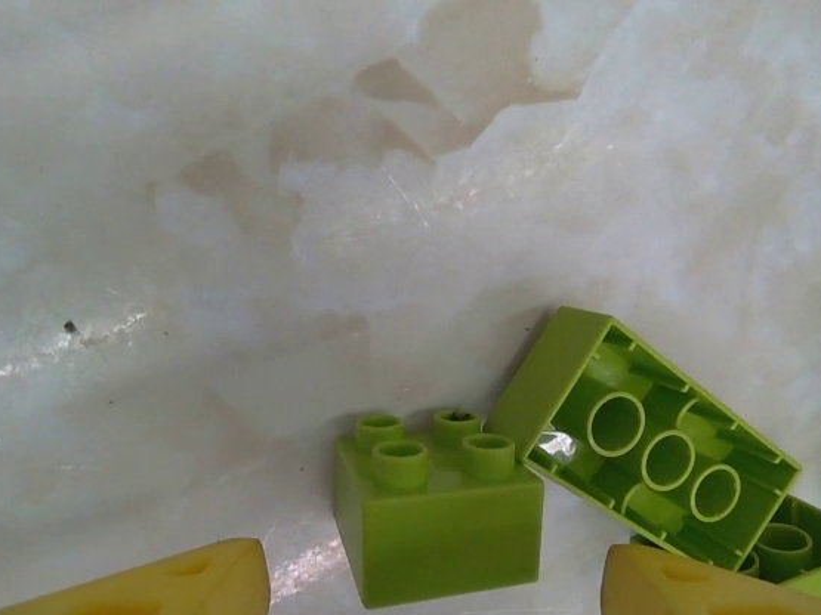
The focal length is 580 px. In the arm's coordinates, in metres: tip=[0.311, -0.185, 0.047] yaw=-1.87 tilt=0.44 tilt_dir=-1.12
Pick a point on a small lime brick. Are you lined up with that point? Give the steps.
Small lime brick: at (438, 515)
Spot straight below the gripper: (435, 570)
Offset right in the image: about 0.000 m
Offset up in the image: about 0.009 m
Image right, in the arm's axes = (cos(yaw), sin(yaw)) = (cos(-1.87), sin(-1.87)) = (-0.295, -0.956)
Image up, in the arm's axes = (-sin(yaw), cos(yaw)) = (0.956, -0.295)
Move = offset right * image right + offset up * image up = 0.000 * (-0.295, -0.956) + 0.009 * (0.956, -0.295) = (0.009, -0.003) m
Target = tip + move = (0.311, -0.185) + (0.009, -0.003) = (0.320, -0.188) m
Length of the move = sqrt(0.009^2 + (-0.003)^2) = 0.009 m
Lined up (within 0.02 m)? 0.009 < 0.02, so yes
